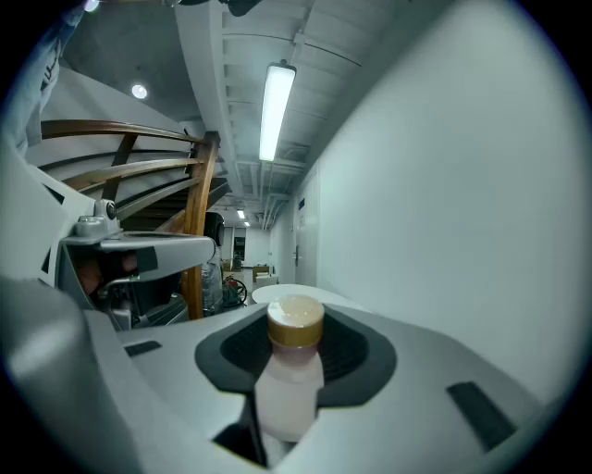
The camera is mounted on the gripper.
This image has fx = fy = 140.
The spot at (257, 155) further away than the spot at (234, 289)?
A: No
B: Yes
=> A
Quick one: depth of the spot at (344, 168)?
A: 537 millimeters
B: 817 millimeters
=> B
Camera-to-spot at (333, 188) range?
A: 956 millimeters
B: 646 millimeters
=> A
Let me check the distance from the spot at (353, 187) to the spot at (234, 289).
A: 1987 millimeters
B: 3578 millimeters
=> A
Can you see whether the spot at (347, 165) or the spot at (409, 129) is farther from the camera?
A: the spot at (409, 129)
B: the spot at (347, 165)
=> B
